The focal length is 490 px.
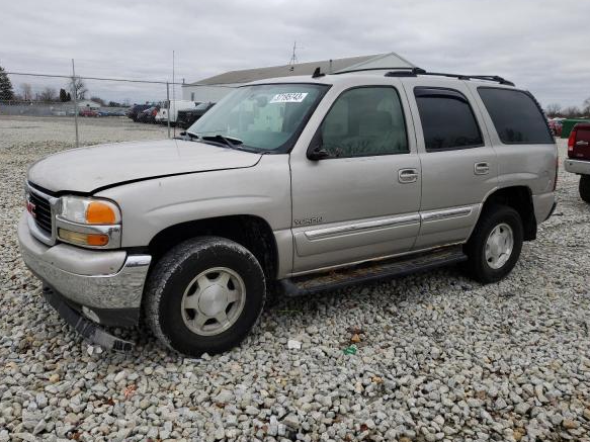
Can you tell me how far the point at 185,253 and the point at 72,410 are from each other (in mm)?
1039

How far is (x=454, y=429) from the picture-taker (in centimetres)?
272

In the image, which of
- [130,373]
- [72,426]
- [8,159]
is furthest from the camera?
[8,159]

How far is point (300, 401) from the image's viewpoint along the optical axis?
2.86m

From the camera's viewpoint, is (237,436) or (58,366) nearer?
(237,436)

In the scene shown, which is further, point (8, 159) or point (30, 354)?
point (8, 159)

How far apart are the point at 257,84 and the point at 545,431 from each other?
3.34 metres

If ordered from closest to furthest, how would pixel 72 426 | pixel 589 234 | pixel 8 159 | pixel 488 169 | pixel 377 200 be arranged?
pixel 72 426
pixel 377 200
pixel 488 169
pixel 589 234
pixel 8 159

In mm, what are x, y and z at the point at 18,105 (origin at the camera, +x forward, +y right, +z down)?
(15281, -8661, -3617)

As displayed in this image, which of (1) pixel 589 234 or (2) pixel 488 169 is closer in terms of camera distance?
(2) pixel 488 169

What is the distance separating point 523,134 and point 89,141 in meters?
15.1

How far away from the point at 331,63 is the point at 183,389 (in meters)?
38.6

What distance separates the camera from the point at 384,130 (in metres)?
3.88

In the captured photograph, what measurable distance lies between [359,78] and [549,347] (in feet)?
7.99

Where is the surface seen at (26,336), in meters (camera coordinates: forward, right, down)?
(3.38, -1.84, 0.79)

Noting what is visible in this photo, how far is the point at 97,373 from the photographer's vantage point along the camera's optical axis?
302 cm

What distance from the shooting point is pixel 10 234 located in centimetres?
563

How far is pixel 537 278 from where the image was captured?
504cm

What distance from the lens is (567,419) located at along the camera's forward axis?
282 cm

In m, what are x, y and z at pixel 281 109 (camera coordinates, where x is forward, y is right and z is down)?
(3.70, -0.10, -0.84)

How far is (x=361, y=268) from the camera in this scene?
12.9ft

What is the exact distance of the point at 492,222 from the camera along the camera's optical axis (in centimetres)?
462

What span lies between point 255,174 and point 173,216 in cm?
61
